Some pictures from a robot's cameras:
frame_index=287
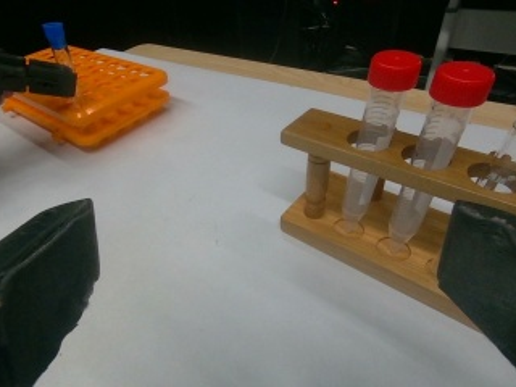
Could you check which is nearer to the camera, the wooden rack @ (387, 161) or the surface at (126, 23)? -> wooden rack @ (387, 161)
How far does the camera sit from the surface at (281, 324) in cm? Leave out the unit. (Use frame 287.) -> 20.5
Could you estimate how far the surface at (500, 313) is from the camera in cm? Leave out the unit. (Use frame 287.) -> 7.5
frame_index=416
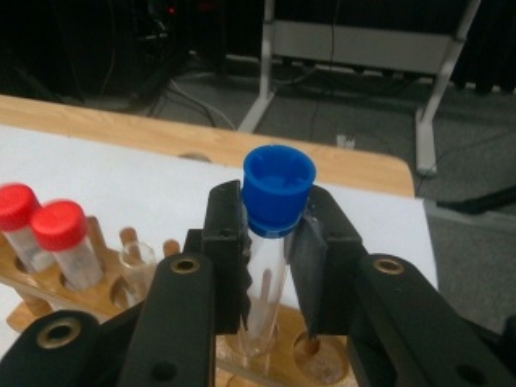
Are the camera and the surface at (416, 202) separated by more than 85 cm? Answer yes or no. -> No
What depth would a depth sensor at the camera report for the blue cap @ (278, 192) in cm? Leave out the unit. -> 7.6
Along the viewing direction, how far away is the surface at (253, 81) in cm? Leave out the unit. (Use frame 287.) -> 46.6
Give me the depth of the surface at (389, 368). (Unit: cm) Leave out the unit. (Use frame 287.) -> 18.5
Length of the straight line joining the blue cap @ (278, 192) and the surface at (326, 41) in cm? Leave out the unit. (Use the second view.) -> 164.0
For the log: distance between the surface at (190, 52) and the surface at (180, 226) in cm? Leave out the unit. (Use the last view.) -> 206.4
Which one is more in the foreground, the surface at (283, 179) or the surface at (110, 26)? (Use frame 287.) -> surface at (283, 179)
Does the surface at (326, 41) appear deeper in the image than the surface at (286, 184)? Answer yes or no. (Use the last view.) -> Yes
